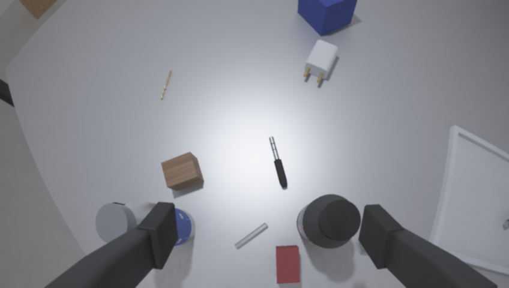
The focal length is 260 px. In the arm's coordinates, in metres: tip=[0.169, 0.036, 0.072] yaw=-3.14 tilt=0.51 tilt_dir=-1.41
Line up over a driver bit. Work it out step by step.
Driver bit: pixel (251, 235)
Spot straight below the gripper: (273, 225)
Gap right in the picture ≈ -0.025 m
Gap up in the picture ≈ -0.012 m
Picture right, in the arm's axes = (cos(yaw), sin(yaw)) = (cos(-3.14), sin(-3.14)) = (-1.000, -0.002)
Picture up, in the arm's axes = (-sin(yaw), cos(yaw)) = (0.002, -1.000)
Move = gap right × picture right + gap up × picture up = -0.025 × (-1.000, -0.002) + (-0.012) × (0.002, -1.000) = (0.025, 0.012) m
New position = tip + move = (0.169, 0.036) + (0.025, 0.012) = (0.194, 0.048) m
Length of the move = √(0.025² + 0.012²) = 0.028 m
Lined up to begin with (within 0.02 m)? 0.028 ≥ 0.02, so no
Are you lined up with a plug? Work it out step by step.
Plug: pixel (278, 164)
Spot straight below the gripper: (273, 225)
Gap right in the picture ≈ 0.005 m
Gap up in the picture ≈ 0.069 m
Picture right, in the arm's axes = (cos(yaw), sin(yaw)) = (cos(-3.14), sin(-3.14)) = (-1.000, -0.002)
Picture up, in the arm's axes = (-sin(yaw), cos(yaw)) = (0.002, -1.000)
Move = gap right × picture right + gap up × picture up = 0.005 × (-1.000, -0.002) + 0.069 × (0.002, -1.000) = (-0.005, -0.069) m
New position = tip + move = (0.169, 0.036) + (-0.005, -0.069) = (0.164, -0.033) m
Length of the move = √((-0.005)² + (-0.069)²) = 0.069 m
Lined up (within 0.02 m)? 0.069 ≥ 0.02, so no
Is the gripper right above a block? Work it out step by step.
Block: pixel (287, 264)
Spot straight below the gripper: (273, 225)
Gap right in the picture ≈ 0.015 m
Gap up in the picture ≈ -0.040 m
Picture right, in the arm's axes = (cos(yaw), sin(yaw)) = (cos(-3.14), sin(-3.14)) = (-1.000, -0.002)
Picture up, in the arm's axes = (-sin(yaw), cos(yaw)) = (0.002, -1.000)
Move = gap right × picture right + gap up × picture up = 0.015 × (-1.000, -0.002) + (-0.040) × (0.002, -1.000) = (-0.015, 0.040) m
New position = tip + move = (0.169, 0.036) + (-0.015, 0.040) = (0.154, 0.076) m
Length of the move = √((-0.015)² + 0.040²) = 0.043 m
Lined up (within 0.02 m)? 0.043 ≥ 0.02, so no
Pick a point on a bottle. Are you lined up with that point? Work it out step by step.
Bottle: pixel (329, 221)
Spot straight below the gripper: (273, 225)
Gap right in the picture ≈ 0.041 m
Gap up in the picture ≈ 0.002 m
Picture right, in the arm's axes = (cos(yaw), sin(yaw)) = (cos(-3.14), sin(-3.14)) = (-1.000, -0.002)
Picture up, in the arm's axes = (-sin(yaw), cos(yaw)) = (0.002, -1.000)
Move = gap right × picture right + gap up × picture up = 0.041 × (-1.000, -0.002) + 0.002 × (0.002, -1.000) = (-0.041, -0.002) m
New position = tip + move = (0.169, 0.036) + (-0.041, -0.002) = (0.128, 0.034) m
Length of the move = √((-0.041)² + (-0.002)²) = 0.041 m
Lined up (within 0.02 m)? 0.041 ≥ 0.02, so no
